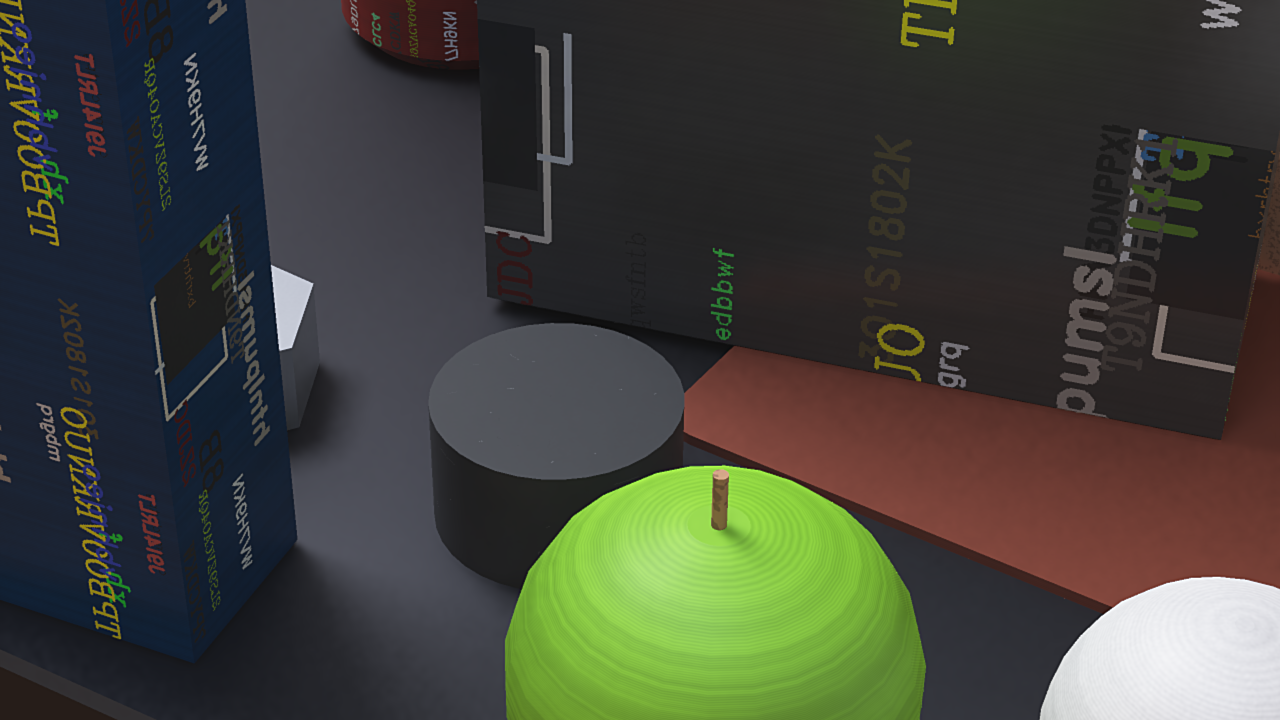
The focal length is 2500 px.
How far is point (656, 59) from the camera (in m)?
0.49
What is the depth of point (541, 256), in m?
0.53
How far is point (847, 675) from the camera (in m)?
0.38
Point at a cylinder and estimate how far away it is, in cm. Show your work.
Position in the image: (543, 437)
Endpoints: (434, 511), (651, 349)
Apparent size = sqrt((651 - 434)^2 + (511 - 349)^2) = 271 px
Actual size ≈ 5.2 cm
Distance from the camera = focal length * actual size / apparent size = 2500 * 5.2 / 271 = 48.0 cm
